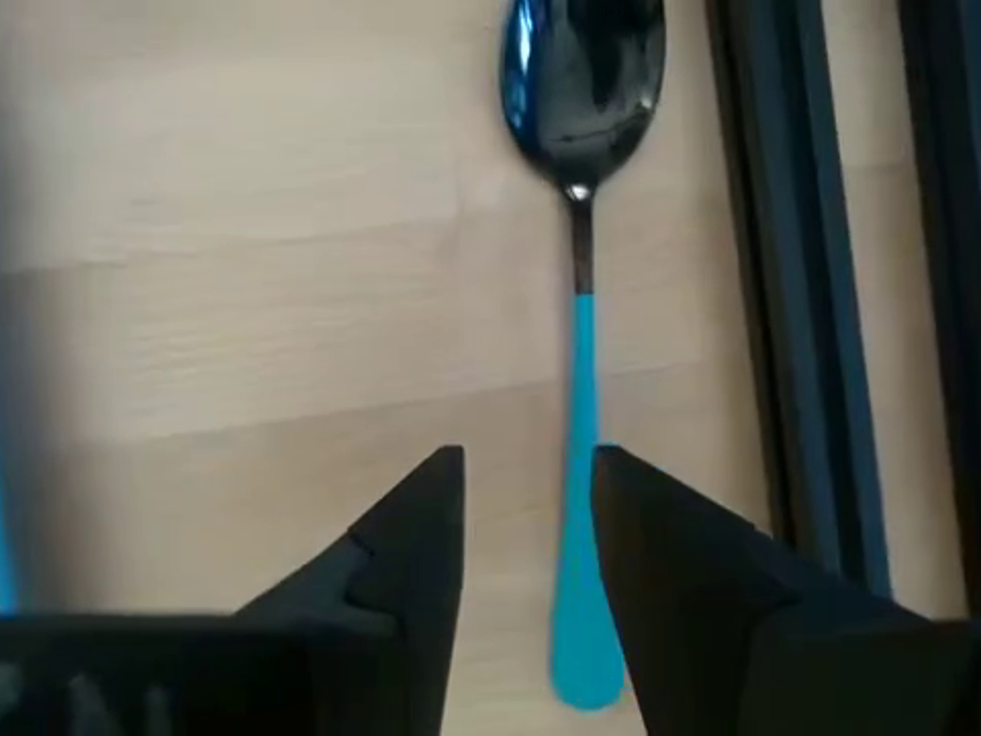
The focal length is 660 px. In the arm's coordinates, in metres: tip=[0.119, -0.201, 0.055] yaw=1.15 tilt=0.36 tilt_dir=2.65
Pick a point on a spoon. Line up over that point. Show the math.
Spoon: pixel (583, 307)
Spot straight below the gripper: (504, 433)
Offset right in the picture ≈ 0.020 m
Offset up in the picture ≈ 0.035 m
Picture right, in the arm's axes = (cos(yaw), sin(yaw)) = (cos(1.15), sin(1.15)) = (0.408, 0.913)
Picture up, in the arm's axes = (-sin(yaw), cos(yaw)) = (-0.913, 0.408)
Move = offset right · picture right + offset up · picture up = 0.020 · (0.408, 0.913) + 0.035 · (-0.913, 0.408) = (-0.024, 0.033) m
Goal = tip + move = (0.119, -0.201) + (-0.024, 0.033) = (0.095, -0.168) m
Distance to move = √((-0.024)² + 0.033²) = 0.041 m
Lined up already (within 0.02 m)? 0.041 ≥ 0.02, so no
